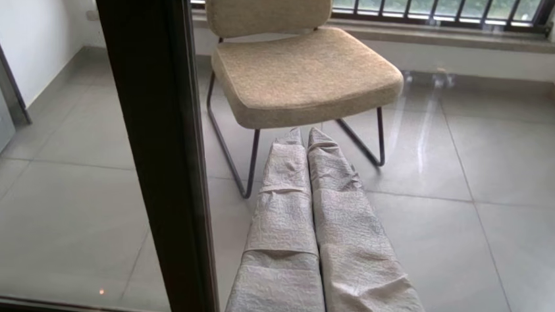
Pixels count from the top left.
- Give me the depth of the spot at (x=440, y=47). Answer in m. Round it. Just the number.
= 2.14
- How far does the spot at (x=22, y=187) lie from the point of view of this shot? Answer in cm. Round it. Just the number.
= 162
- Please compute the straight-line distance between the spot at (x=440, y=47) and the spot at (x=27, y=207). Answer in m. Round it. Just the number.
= 1.95
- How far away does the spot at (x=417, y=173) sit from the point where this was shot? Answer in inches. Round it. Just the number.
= 69
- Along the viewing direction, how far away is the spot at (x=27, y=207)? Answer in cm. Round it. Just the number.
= 159
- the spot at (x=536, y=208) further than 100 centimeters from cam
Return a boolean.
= true
